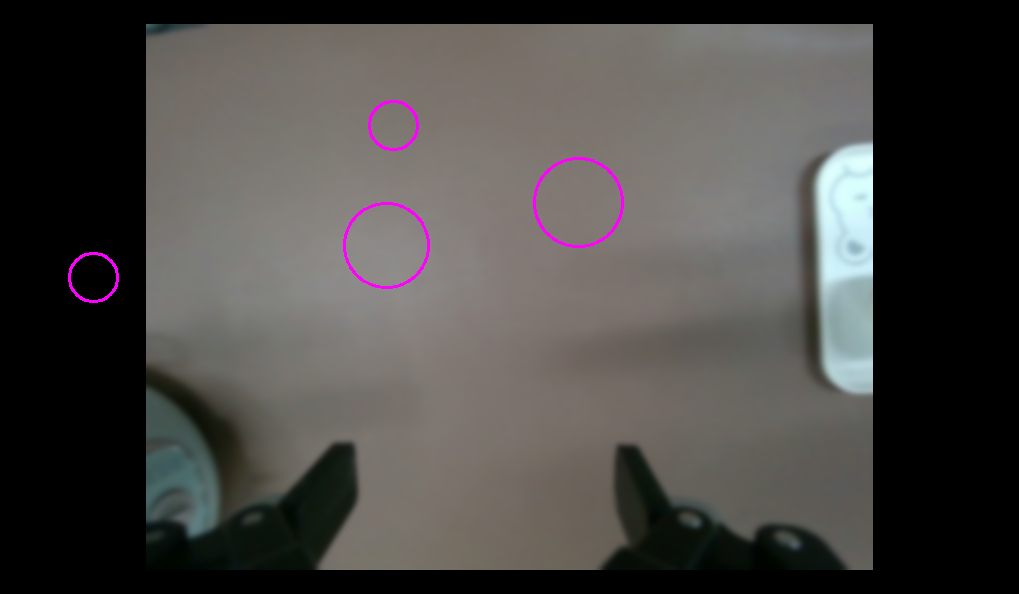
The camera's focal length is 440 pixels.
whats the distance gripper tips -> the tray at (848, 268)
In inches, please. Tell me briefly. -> I estimate 15.9 inches.
